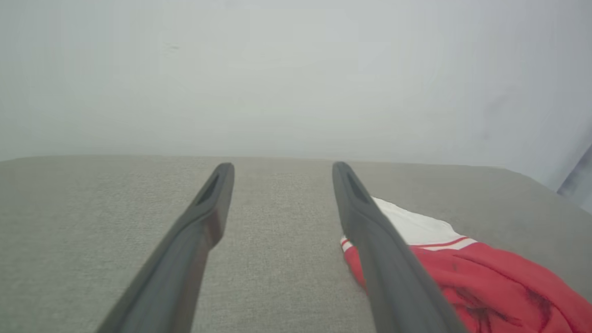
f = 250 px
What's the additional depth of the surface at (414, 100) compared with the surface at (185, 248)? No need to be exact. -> 57 centimeters
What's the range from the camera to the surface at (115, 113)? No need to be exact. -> 52 centimeters
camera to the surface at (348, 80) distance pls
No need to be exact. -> 58 centimeters
